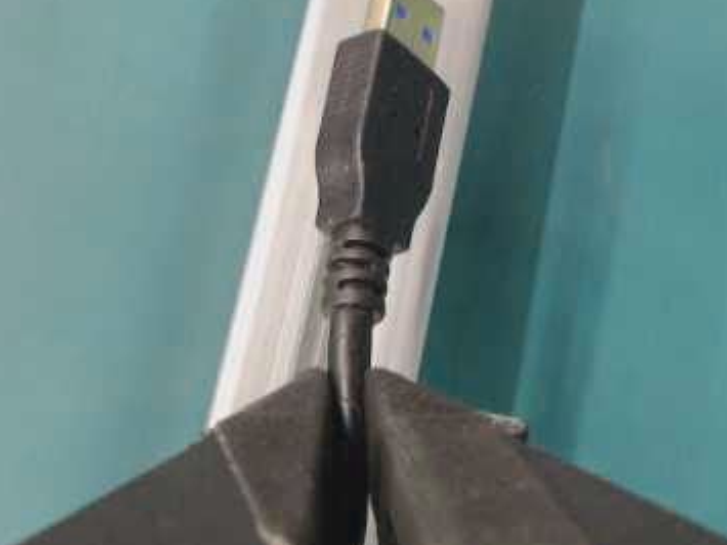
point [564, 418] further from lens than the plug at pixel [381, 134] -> yes
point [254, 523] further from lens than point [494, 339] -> no
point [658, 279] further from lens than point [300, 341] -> yes
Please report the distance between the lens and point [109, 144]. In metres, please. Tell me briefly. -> It's 0.234 m away.
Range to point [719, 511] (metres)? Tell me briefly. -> About 0.230 m from the camera.
